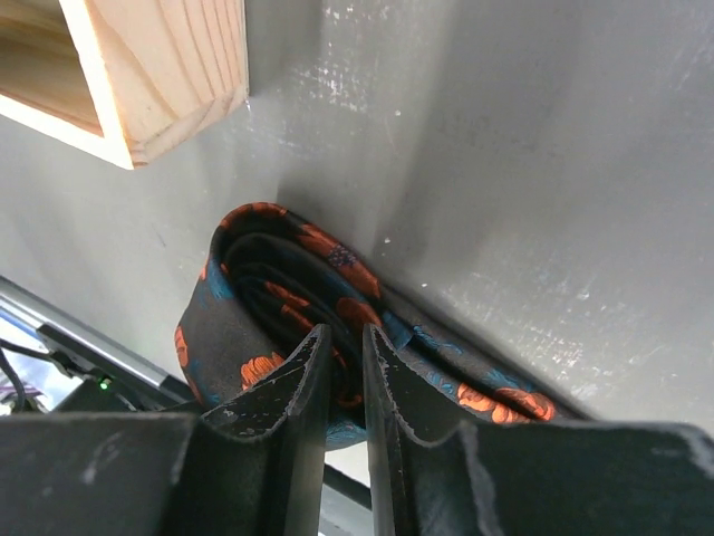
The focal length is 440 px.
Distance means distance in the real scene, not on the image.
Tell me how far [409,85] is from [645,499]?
0.342 feet

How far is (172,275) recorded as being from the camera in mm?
239

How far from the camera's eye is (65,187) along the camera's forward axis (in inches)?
9.10

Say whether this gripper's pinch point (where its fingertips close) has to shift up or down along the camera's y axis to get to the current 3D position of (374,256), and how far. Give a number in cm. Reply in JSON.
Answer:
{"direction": "up", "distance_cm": 2.6}

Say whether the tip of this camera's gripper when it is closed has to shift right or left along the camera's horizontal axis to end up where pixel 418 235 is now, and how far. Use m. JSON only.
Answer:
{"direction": "right", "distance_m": 0.024}

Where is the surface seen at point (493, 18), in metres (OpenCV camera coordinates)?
(0.030, -0.055, 0.094)

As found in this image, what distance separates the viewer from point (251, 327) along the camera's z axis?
0.471 feet

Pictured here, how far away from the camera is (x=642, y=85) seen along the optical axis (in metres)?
0.090

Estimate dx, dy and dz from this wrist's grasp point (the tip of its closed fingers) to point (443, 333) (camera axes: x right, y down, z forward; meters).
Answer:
(0.035, 0.002, 0.011)

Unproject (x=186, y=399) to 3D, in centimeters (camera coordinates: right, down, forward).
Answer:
(-14.5, 10.9, 37.1)

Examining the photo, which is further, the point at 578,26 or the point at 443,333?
the point at 443,333

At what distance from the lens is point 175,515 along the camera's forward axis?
0.029 metres

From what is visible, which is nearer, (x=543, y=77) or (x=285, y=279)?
(x=543, y=77)

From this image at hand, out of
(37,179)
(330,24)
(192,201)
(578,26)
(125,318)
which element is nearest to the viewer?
(578,26)

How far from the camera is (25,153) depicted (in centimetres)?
22.8

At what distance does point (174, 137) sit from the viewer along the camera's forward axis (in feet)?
0.373

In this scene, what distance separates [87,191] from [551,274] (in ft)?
0.731

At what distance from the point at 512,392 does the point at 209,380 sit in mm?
109

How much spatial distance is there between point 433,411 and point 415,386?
0.014 m

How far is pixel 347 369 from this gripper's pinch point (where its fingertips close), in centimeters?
1.5

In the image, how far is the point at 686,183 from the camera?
0.320 ft

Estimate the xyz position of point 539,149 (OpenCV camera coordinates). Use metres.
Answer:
(0.045, -0.030, 0.108)

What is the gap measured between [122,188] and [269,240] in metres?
0.098

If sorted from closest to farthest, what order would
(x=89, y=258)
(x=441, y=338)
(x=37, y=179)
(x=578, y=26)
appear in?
(x=578, y=26)
(x=441, y=338)
(x=37, y=179)
(x=89, y=258)

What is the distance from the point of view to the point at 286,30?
11.8 cm

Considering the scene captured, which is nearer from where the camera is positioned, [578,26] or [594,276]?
[578,26]

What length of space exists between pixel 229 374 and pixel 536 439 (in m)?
0.132
